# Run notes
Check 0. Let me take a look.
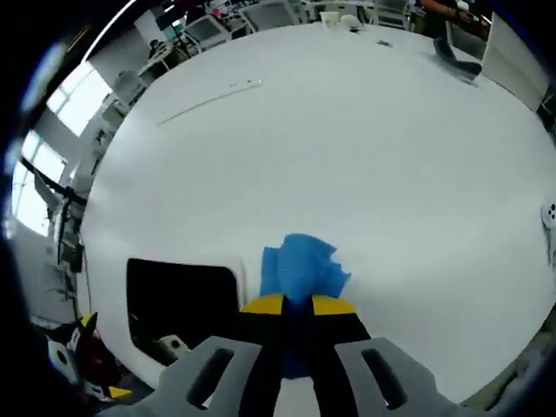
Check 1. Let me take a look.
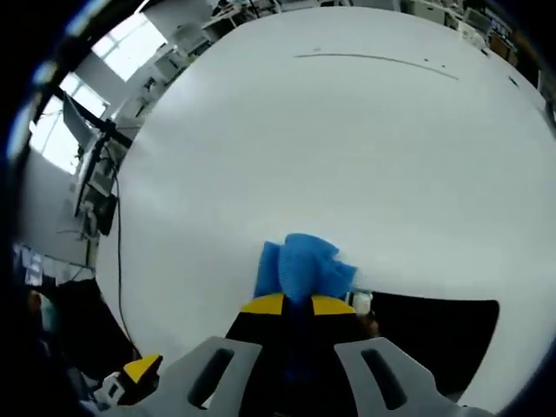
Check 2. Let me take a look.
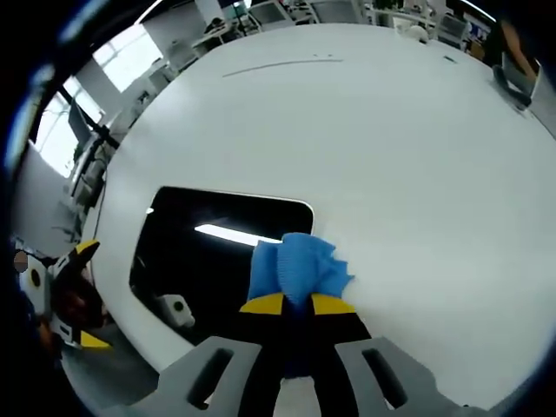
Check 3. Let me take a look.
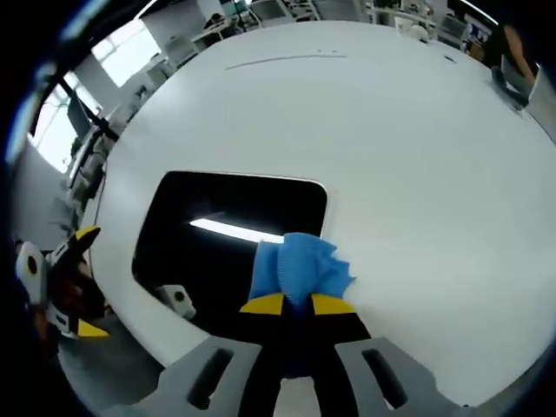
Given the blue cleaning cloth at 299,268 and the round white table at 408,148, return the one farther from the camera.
The round white table is deeper.
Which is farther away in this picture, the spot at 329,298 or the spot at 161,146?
The spot at 161,146 is the farther one.
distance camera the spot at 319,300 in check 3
Maybe 9.6 cm.
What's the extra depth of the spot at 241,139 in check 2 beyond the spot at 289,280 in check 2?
The spot at 241,139 in check 2 sits 10.6 cm further back.
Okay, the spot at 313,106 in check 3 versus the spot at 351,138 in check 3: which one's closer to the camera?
The spot at 351,138 in check 3, it seems.
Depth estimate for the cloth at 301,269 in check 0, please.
It's 11.0 cm away.
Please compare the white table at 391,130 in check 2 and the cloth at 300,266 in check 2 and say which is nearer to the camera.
The cloth is closer.
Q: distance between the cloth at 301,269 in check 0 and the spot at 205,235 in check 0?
About 13.8 cm.
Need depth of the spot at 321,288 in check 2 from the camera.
Maybe 11.0 cm.
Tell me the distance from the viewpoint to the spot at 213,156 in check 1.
The depth is 20.4 cm.
